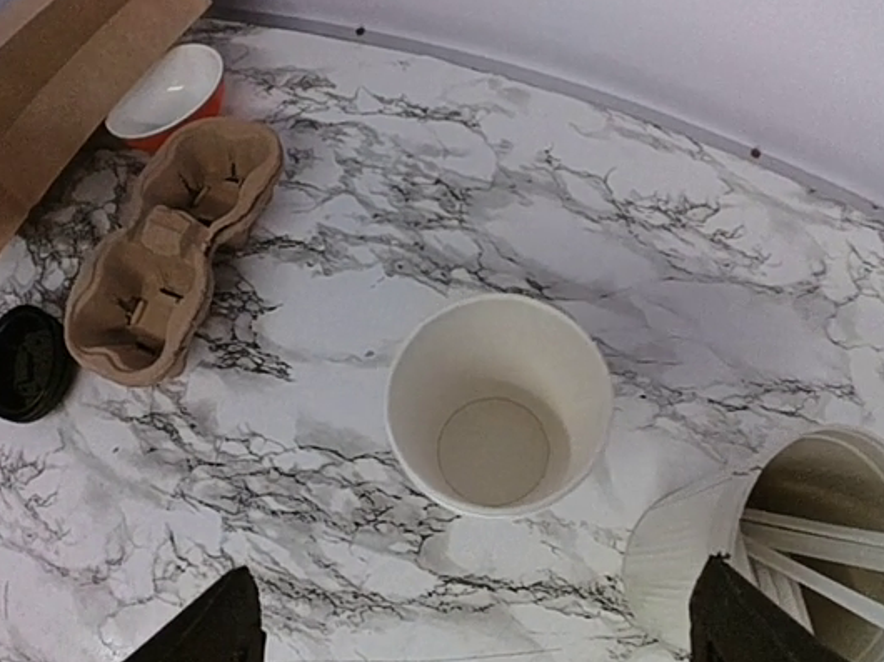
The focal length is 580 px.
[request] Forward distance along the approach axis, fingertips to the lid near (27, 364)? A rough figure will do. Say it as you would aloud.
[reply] twenty-four centimetres
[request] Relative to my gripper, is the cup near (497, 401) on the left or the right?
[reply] right
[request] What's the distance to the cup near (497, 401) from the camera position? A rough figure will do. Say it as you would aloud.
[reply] thirty-two centimetres
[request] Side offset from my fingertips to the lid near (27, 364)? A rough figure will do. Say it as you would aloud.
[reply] thirty-five centimetres to the left
